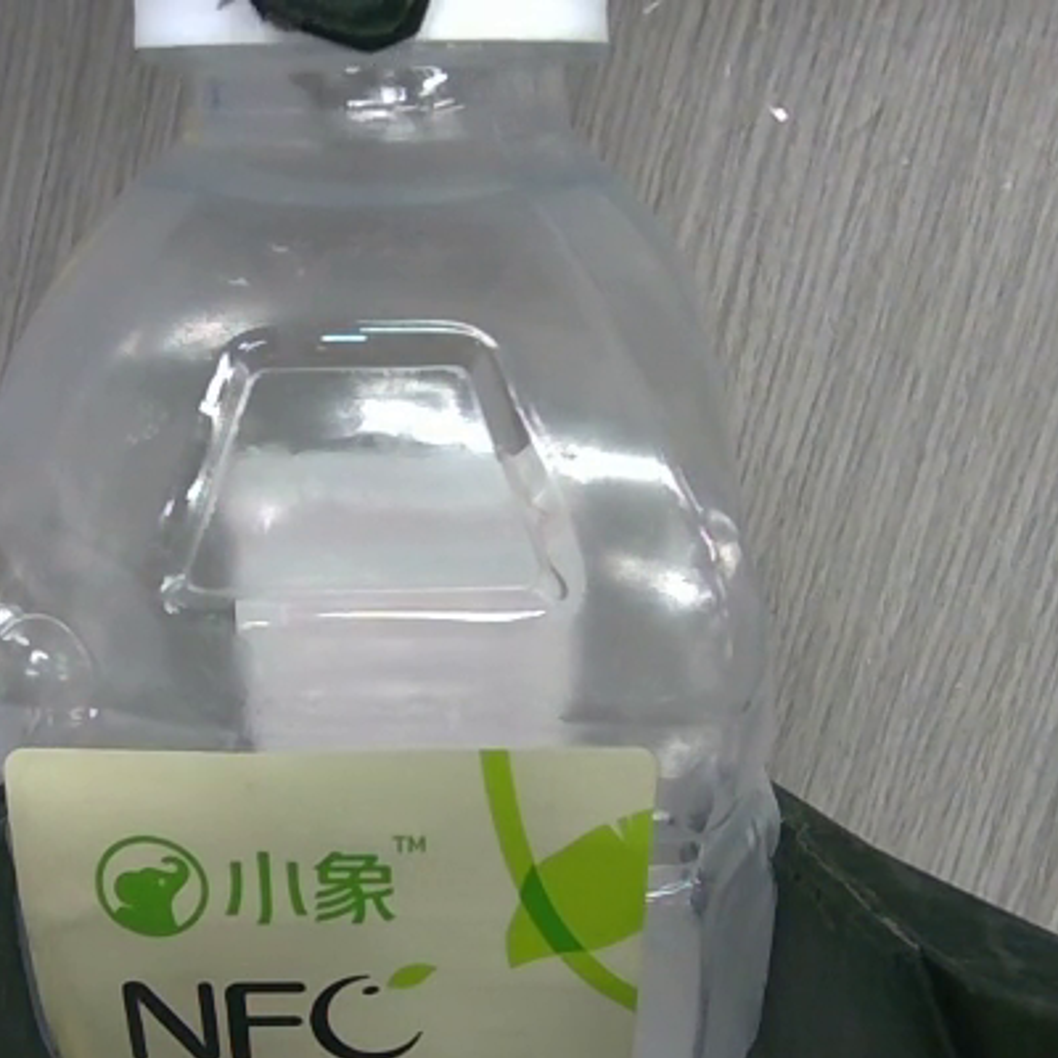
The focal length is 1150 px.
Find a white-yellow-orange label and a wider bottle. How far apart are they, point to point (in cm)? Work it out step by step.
White-yellow-orange label: at (334, 927), depth ≈ 9.2 cm
Wider bottle: at (363, 614), depth ≈ 8.6 cm
Difference across the image ≈ 2.5 cm
Depth difference = 9.2 − 8.6 = 0.6 cm
Total distance = √(difference across the image² + depth difference²) = √(2.5² + 0.6²) = 2.6 cm
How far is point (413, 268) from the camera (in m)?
0.088
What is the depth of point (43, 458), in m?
0.091
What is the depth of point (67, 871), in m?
0.092
